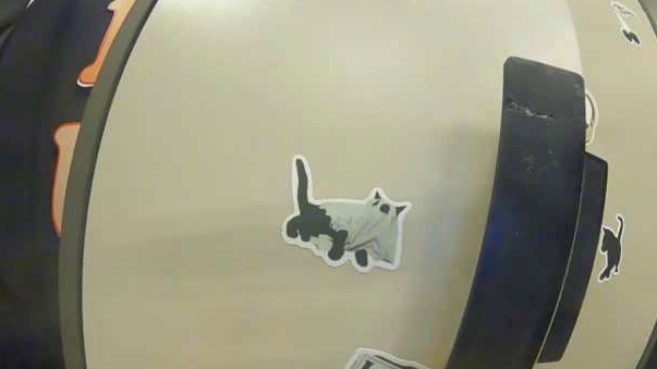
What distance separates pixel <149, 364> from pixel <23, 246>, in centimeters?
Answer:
Looks like 65.2 centimeters.
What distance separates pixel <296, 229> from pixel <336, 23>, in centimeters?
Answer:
Looks like 10.9 centimeters.
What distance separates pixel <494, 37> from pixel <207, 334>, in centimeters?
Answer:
Looks like 20.8 centimeters.
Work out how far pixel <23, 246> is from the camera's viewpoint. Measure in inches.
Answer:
Around 19.9 inches.
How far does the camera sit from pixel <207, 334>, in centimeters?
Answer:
That's 13.8 centimeters.
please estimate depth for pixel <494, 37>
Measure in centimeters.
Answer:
It's roughly 14.1 centimeters from the lens.
